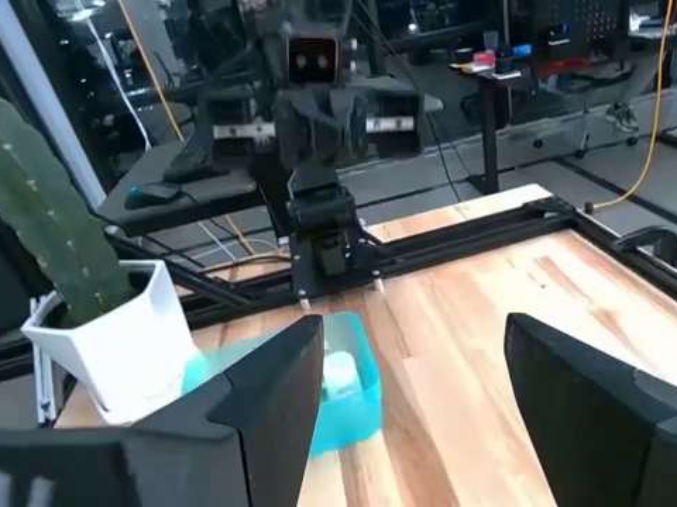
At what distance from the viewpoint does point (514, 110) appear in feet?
11.433

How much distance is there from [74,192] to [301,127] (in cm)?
24.9

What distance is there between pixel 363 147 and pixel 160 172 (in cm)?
87.9

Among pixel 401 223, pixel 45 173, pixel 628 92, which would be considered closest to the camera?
pixel 45 173

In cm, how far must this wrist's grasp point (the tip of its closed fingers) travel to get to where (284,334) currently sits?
3.3

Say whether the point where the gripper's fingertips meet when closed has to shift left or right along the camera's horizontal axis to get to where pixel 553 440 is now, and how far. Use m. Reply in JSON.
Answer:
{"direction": "right", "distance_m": 0.019}

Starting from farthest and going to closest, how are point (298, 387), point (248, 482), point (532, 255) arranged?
point (532, 255) > point (298, 387) > point (248, 482)

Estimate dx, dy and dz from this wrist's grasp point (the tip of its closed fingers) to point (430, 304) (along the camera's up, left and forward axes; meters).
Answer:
(-0.048, -0.100, 0.472)

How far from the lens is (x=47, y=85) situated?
300.6 cm

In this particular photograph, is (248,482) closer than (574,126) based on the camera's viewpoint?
Yes

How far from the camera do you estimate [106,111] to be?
334.4 centimetres

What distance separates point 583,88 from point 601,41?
729mm

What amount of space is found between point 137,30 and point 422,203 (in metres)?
2.266

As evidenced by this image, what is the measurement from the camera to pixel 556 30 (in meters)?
1.959

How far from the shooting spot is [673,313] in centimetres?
46.5

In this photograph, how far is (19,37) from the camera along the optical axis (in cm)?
287.9

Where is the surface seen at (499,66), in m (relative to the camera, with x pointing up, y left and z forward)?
(0.923, -0.798, 2.185)

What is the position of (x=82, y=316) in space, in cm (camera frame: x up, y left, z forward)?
(-6.3, 25.4, 47.7)

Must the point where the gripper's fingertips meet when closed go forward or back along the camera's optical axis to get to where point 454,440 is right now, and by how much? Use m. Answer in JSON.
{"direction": "forward", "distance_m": 0.292}

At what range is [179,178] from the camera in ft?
3.437

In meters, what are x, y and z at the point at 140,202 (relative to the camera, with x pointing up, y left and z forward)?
(0.105, 0.401, 0.964)

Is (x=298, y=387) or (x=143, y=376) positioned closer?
(x=298, y=387)

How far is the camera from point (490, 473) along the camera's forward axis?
365 millimetres

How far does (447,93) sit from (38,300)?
10.832ft

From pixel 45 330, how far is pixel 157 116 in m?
3.225

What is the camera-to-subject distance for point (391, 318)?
572 millimetres

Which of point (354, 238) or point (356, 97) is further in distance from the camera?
point (354, 238)
